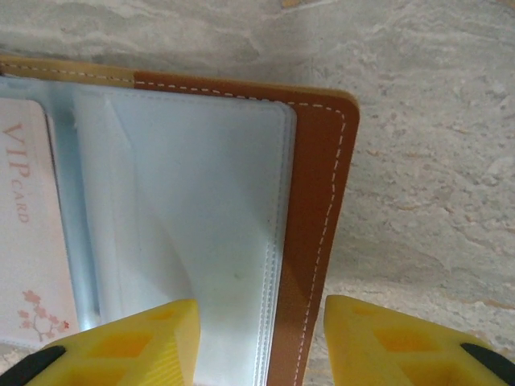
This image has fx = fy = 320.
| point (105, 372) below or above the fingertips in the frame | below |
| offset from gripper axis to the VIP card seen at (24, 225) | left 7.5 centimetres / up 2.1 centimetres |
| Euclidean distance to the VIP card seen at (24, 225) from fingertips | 7.9 centimetres |
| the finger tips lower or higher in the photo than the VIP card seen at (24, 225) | lower |
